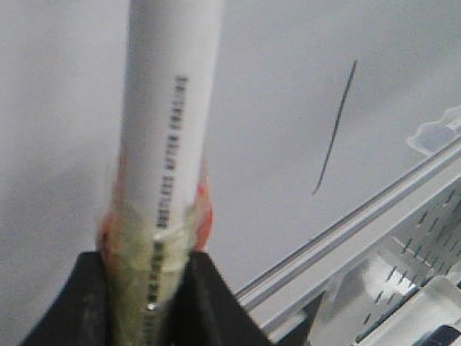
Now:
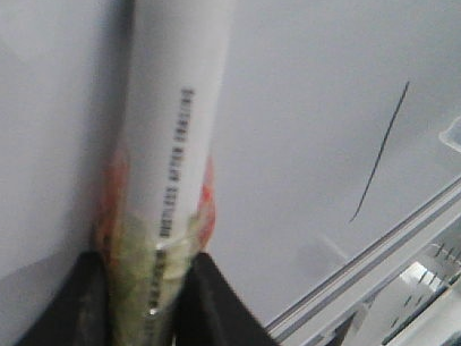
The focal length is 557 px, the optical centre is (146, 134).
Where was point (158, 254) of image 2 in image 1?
moved
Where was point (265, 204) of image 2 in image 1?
[233, 163]
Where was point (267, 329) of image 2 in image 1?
[240, 296]
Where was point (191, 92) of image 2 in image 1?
moved
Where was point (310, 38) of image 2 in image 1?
[266, 13]
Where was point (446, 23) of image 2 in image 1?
[385, 12]
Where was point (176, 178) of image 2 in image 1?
moved
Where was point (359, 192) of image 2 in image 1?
[318, 164]
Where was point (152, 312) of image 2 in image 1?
moved
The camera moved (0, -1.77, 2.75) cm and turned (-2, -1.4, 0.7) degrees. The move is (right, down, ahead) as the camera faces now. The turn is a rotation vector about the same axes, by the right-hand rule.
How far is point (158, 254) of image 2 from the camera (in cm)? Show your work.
In image 1: it moved, so can't triangulate
Depth by eye ≈ 9.4 cm
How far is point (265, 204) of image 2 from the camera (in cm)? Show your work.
In image 1: (233, 163)
Lens distortion: small
Corrected for the turn = (233, 163) rotated by (2, 1.4, -0.7) degrees = (247, 142)
Disparity in y = 142 - 204 = -62 px
Pixels from centre = 142 - 134 = 8 px
Depth = (focal length * move down - pixels from centre * move ahead) / disparity = (557 * (-1.77) - 8 * 2.75) / (-62) = (-985.89 - 22) / (-62) = -1007.89 / (-62) = 16.3 cm
